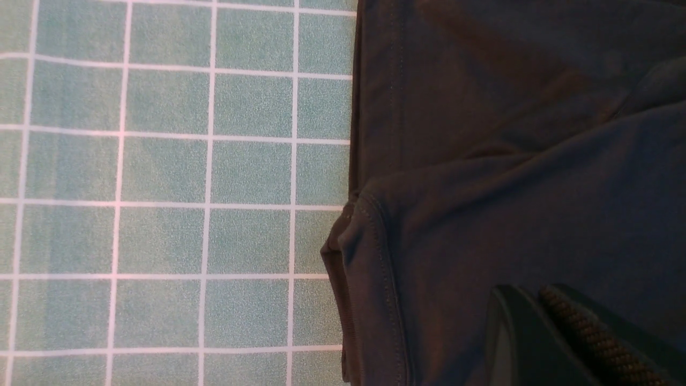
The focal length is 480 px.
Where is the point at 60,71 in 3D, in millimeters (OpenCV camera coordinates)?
(-159, -72, 272)

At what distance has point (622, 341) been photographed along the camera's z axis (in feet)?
0.30

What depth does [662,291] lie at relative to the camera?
28.2 centimetres

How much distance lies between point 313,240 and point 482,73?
144 millimetres

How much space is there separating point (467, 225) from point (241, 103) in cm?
14.9

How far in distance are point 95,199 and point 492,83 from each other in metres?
0.24

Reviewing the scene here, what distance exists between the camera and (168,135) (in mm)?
275

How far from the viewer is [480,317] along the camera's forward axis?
0.27 meters

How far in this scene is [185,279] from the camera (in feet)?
0.88

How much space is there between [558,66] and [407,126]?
0.330 feet

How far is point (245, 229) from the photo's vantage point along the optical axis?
0.905ft

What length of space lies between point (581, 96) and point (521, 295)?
0.744 feet

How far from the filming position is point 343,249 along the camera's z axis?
0.27 meters

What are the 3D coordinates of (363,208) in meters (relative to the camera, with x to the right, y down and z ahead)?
(0.010, 0.005, 0.273)

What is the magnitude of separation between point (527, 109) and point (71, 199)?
26.8 centimetres

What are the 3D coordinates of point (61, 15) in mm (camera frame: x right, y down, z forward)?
(-160, -104, 275)

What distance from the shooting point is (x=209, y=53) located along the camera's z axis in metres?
0.28

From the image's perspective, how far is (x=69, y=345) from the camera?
25.9cm
